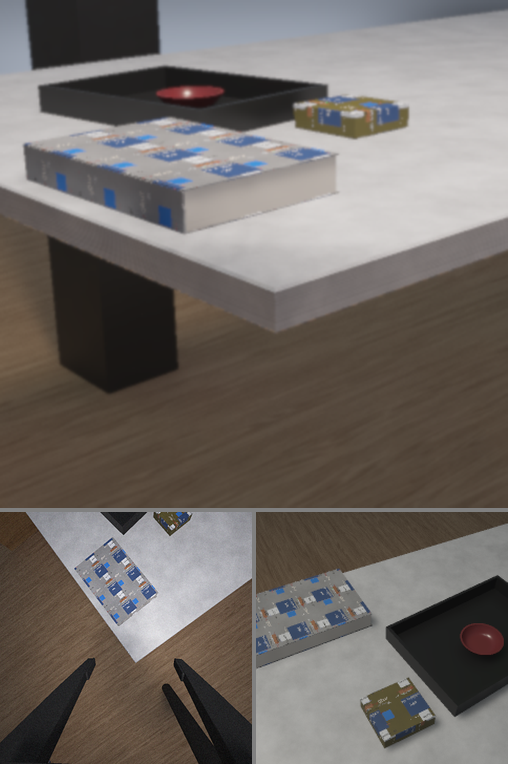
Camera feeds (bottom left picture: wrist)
Query: The surface at (152, 755) vs the book at (116, 581): is the first one farther from the camera? (yes/no)
Result: Yes.
Query: The surface at (231, 579) vs the surface at (63, 591): is the first one farther from the camera? (yes/no)
Result: No.
Query: The box at (172, 520) vs the surface at (80, 706): is the first one farther from the camera? (yes/no)
Result: No.
